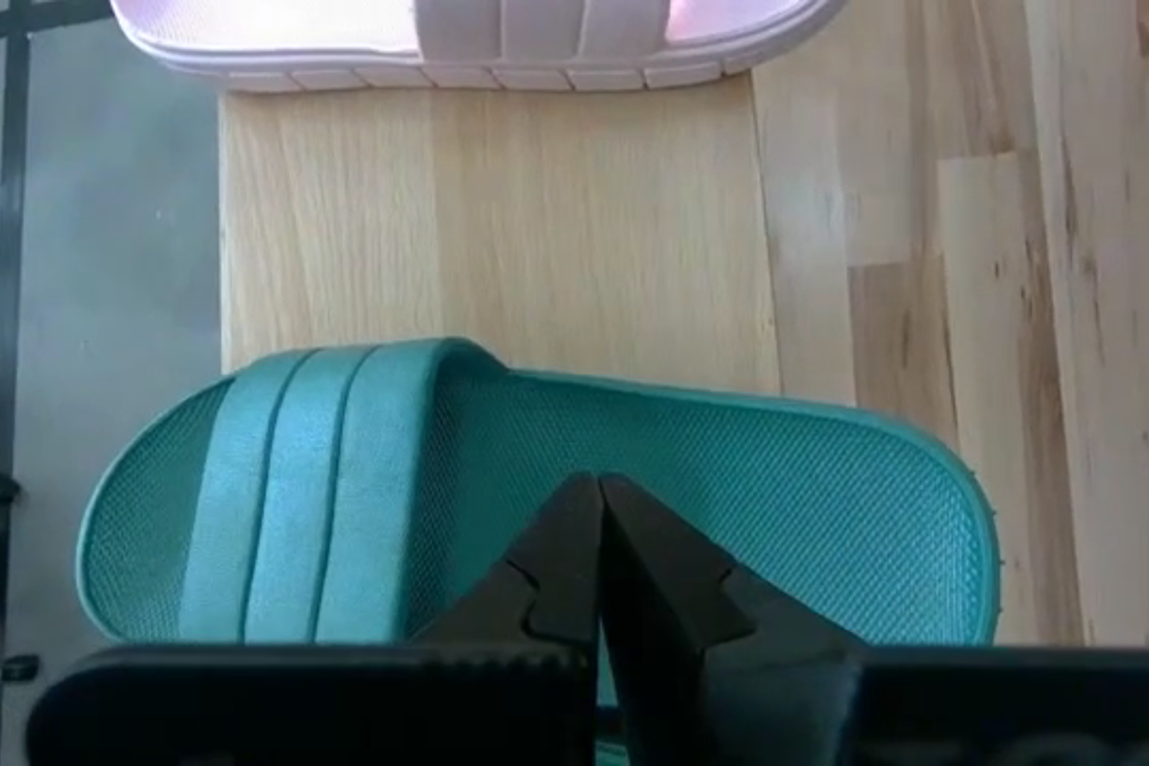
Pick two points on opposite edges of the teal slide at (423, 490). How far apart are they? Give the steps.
Physical span ≈ 24.9 cm
Edges: (98, 490), (979, 490)
Apparent span = 979 − 98 = 881 px
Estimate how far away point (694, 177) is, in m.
0.208
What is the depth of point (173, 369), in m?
1.457
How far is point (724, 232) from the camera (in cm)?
20.5
